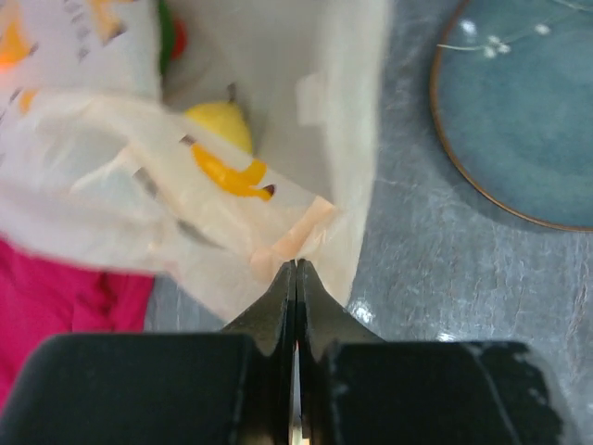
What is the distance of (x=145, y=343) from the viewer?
3.3cm

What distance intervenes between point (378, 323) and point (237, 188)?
0.193 metres

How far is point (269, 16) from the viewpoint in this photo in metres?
0.328

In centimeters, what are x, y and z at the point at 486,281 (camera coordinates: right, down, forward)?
(14.8, 4.6, 28.8)

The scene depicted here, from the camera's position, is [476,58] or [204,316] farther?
[204,316]

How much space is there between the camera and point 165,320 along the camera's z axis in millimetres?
351

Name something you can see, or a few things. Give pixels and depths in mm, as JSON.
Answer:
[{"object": "red berry", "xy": [178, 39], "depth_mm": 341}]

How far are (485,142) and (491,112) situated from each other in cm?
2.4

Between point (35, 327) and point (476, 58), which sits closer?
point (476, 58)

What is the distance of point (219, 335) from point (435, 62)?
0.992ft

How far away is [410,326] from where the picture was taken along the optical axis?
0.301 metres

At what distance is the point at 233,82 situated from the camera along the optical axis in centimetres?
33.3

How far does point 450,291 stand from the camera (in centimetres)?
29.4

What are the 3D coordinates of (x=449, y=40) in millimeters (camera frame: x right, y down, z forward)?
(117, -145, 285)

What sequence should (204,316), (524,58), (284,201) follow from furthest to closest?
(204,316), (524,58), (284,201)

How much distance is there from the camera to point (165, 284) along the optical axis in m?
0.351

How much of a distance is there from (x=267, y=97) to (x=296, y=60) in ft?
0.138

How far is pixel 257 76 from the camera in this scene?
0.329m
